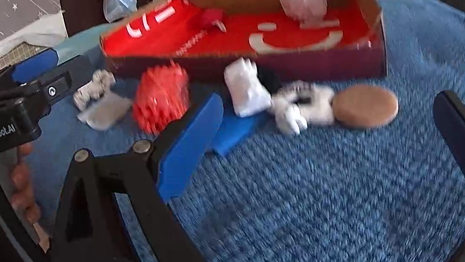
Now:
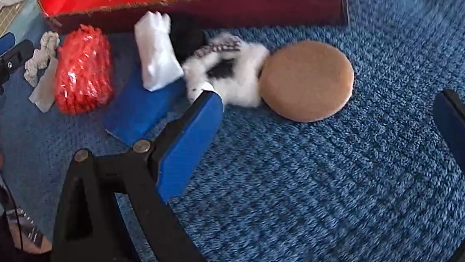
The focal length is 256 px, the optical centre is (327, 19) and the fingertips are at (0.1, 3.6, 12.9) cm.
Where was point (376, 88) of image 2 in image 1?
[412, 109]
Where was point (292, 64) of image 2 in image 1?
[353, 97]
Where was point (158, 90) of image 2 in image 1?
[248, 117]
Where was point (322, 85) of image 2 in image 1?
[377, 107]
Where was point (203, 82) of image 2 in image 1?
[290, 108]
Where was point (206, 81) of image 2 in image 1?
[292, 107]
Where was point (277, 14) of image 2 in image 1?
[337, 69]
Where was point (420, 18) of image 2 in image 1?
[434, 70]
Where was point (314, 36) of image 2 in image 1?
[364, 83]
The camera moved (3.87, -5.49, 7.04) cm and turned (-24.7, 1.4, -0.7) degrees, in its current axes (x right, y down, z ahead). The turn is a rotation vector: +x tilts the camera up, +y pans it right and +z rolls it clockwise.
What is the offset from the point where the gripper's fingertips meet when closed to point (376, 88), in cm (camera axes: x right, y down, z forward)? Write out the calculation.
In image 1: (412, 109)
Lens distortion: too large to triangulate
Estimated depth ≈ 14.5 cm
Right of the camera ≈ 2.9 cm
Down from the camera ≈ 4.1 cm
Offset = (right, down, depth) - fingertips = (2.9, 4.1, 14.5) - (0.1, 3.6, 12.9) = (2.8, 0.5, 1.6) cm
Would the fingertips close on that exact spot? maybe
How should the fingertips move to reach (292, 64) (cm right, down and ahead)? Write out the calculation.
In image 1: (353, 97)
Lens distortion: small
With the camera's turn undone = (353, 97) rotated by (24.7, -1.4, 0.7) degrees = (346, -16)
Parallax in y = -16 - 64 = -80 px
Pixels from centre = -16 - 19 = -35 px
Depth = (focal length · move down - pixels from centre · move ahead) / parallax = (256 · (-5.49) - (-35) · 7.04) / (-80) = (-1405.44 - (-246.4)) / (-80) = -1159.04 / (-80) = 14.5 cm
Right of the camera = (x - centre x) · depth / focal length = (292 - 327) · 14.5 / 256 = -2.0 cm
Down from the camera = (y - centre y) · depth / focal length = (64 - 19) · 14.5 / 256 = 2.5 cm
Offset = (right, down, depth) - fingertips = (-2.0, 2.5, 14.5) - (0.1, 3.6, 12.9) = (-2.1, -1.1, 1.6) cm
Would the fingertips close on that exact spot? no
